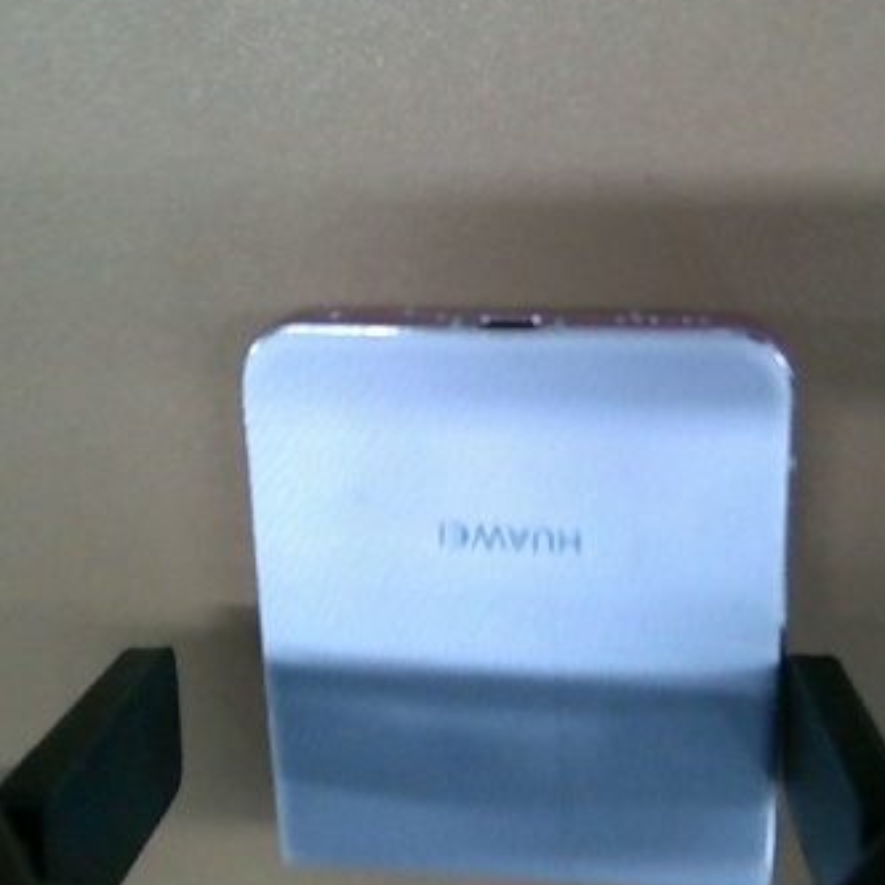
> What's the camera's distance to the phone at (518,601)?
About 13.9 centimetres.
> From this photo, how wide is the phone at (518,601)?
About 7.1 centimetres.
